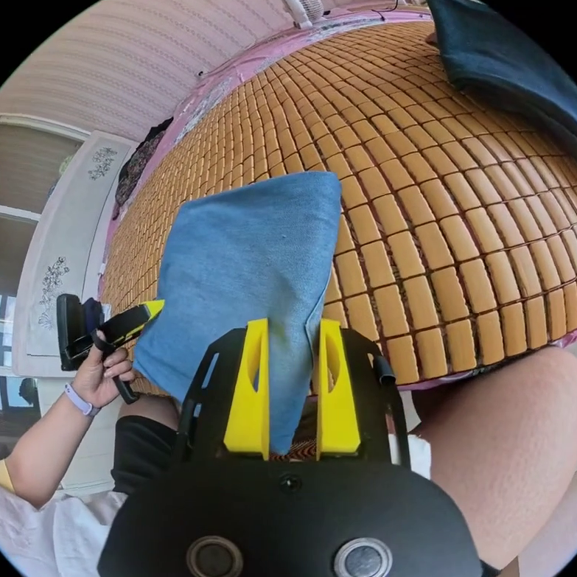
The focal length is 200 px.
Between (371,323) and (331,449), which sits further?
(371,323)

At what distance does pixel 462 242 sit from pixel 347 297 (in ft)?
0.36

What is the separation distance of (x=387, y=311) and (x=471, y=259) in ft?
0.28

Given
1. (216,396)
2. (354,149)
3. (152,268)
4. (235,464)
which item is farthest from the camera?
(152,268)

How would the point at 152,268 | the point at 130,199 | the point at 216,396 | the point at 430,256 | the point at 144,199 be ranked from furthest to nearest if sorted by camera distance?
the point at 130,199
the point at 144,199
the point at 152,268
the point at 430,256
the point at 216,396

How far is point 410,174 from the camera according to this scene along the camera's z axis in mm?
165

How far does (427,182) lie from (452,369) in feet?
0.54

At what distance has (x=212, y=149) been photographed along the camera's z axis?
43.0cm

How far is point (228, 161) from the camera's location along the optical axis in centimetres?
36.6

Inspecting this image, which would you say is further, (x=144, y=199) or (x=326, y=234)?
(x=144, y=199)

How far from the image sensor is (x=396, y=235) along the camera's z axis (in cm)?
16.3

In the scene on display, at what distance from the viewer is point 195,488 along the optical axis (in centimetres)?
3.4

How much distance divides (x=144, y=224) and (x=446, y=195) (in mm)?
751

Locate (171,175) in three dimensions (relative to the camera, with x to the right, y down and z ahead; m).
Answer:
(-0.365, -0.371, 0.550)

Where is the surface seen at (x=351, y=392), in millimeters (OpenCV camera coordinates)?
(24, 39, 69)

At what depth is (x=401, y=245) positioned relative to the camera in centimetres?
15.9

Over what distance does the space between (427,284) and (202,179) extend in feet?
1.52

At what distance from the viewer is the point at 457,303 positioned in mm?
126

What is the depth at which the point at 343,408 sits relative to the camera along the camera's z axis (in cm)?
6.3

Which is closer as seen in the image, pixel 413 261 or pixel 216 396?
pixel 216 396

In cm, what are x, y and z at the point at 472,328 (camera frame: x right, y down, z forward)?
(13.9, 2.4, 11.6)

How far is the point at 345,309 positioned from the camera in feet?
0.57

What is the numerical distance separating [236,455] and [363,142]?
0.29 meters
